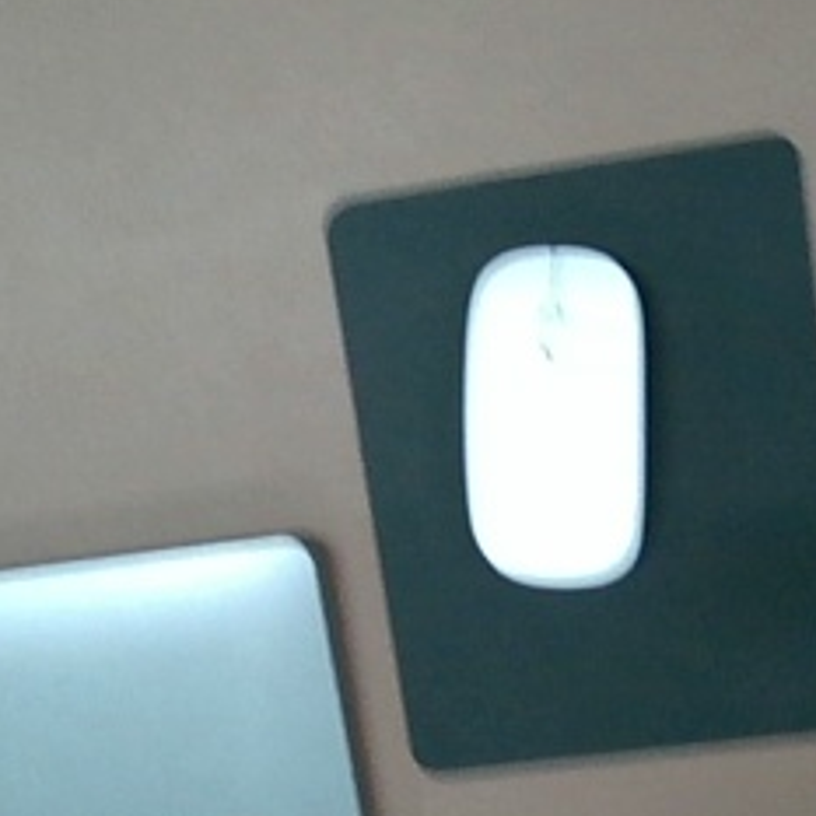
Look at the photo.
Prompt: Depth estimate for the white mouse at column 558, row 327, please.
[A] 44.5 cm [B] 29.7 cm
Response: A

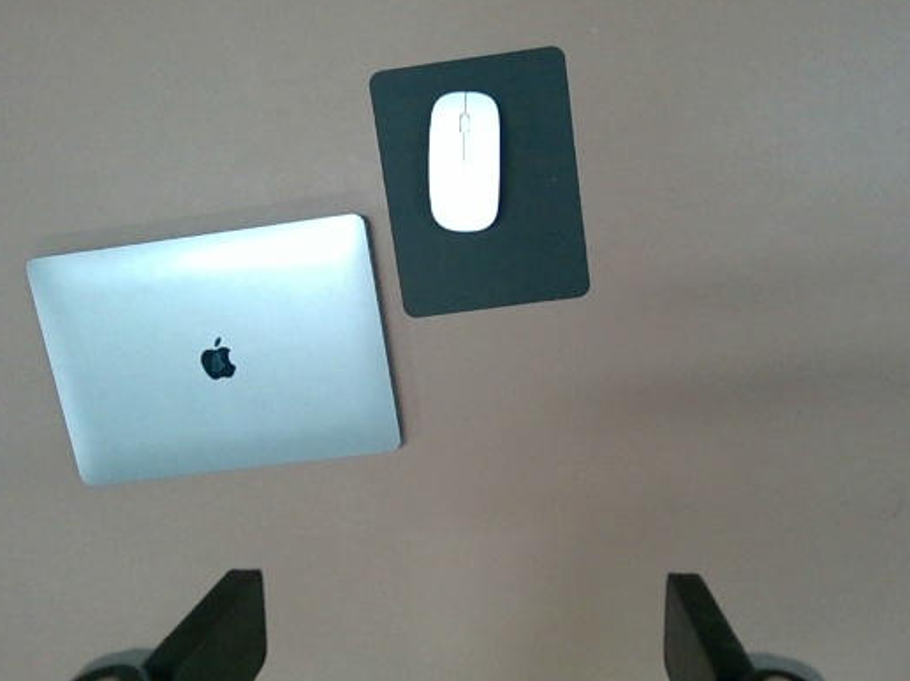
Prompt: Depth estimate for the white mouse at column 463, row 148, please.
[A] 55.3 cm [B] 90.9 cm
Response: A

